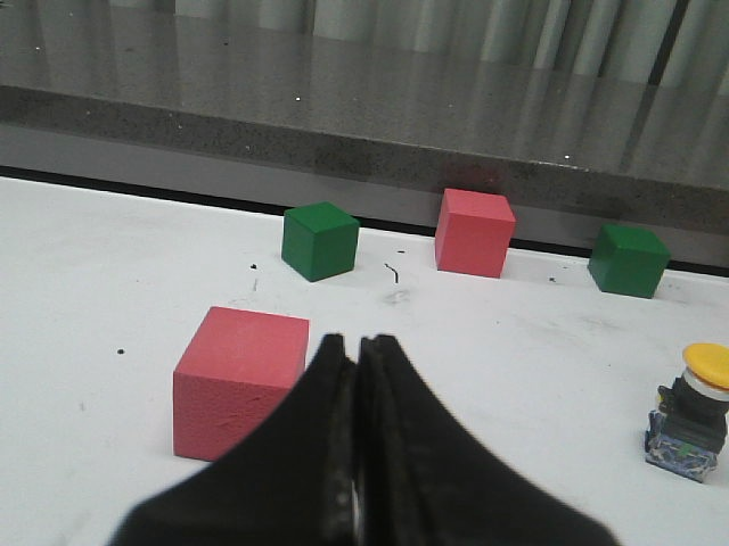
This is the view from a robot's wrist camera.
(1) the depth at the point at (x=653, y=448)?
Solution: Roughly 13.4 in.
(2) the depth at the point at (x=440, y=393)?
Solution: Roughly 14.8 in.
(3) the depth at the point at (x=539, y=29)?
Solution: Roughly 43.2 in.
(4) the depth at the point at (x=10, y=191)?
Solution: Roughly 21.9 in.
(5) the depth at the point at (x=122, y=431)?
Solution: Roughly 12.4 in.
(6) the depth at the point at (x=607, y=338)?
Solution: Roughly 18.1 in.
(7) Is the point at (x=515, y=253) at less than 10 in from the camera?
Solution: no
